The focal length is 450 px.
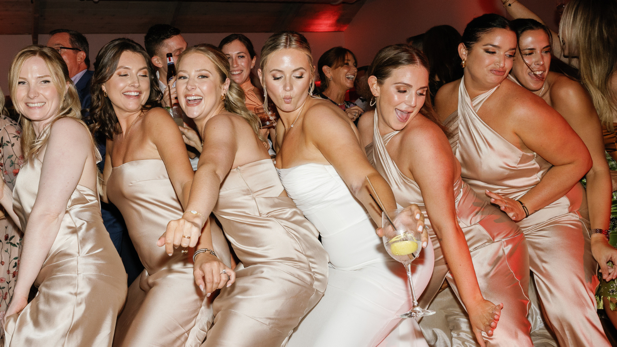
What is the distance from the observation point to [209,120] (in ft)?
7.25

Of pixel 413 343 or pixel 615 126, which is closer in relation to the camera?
pixel 413 343

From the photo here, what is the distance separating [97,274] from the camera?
82.4 inches

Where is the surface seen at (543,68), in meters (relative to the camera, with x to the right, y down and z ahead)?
(1.52, -0.67, 2.93)

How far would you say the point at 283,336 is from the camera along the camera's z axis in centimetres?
204

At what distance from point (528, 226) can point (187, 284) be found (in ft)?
6.65

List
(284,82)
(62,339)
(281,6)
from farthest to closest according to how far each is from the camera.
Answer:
(281,6) > (284,82) > (62,339)

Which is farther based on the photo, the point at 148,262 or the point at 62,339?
the point at 148,262

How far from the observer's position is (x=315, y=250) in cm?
219

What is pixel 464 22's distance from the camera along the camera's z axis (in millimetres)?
7641

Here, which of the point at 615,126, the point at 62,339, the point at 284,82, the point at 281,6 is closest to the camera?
the point at 62,339

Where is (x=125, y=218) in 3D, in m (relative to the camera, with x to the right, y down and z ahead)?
(-0.99, 0.25, 2.45)

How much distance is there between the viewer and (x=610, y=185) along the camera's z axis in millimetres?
2820

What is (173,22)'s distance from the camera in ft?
31.8

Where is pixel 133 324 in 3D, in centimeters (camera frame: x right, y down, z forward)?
(-82, 71, 213)

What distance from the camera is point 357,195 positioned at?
1.99 metres

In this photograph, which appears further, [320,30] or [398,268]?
[320,30]

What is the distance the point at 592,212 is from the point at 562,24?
1.28 metres

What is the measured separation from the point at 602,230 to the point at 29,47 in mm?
3401

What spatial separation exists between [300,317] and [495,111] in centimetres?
167

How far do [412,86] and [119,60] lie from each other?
1.66 metres

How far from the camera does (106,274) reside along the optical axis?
2.12 metres

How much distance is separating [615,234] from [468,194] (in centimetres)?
121
